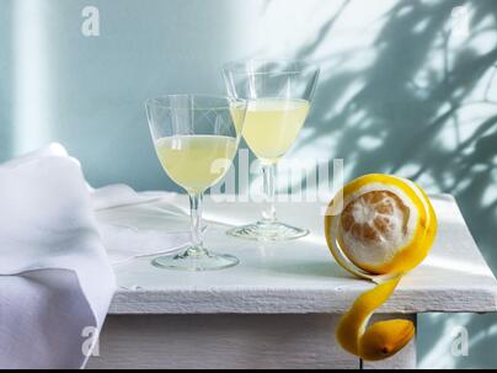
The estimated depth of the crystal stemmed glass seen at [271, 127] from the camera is 107 cm.
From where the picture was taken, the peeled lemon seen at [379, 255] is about 93 cm away.
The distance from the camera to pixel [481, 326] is 130 cm.
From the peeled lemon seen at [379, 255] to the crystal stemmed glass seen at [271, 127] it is 18 cm.
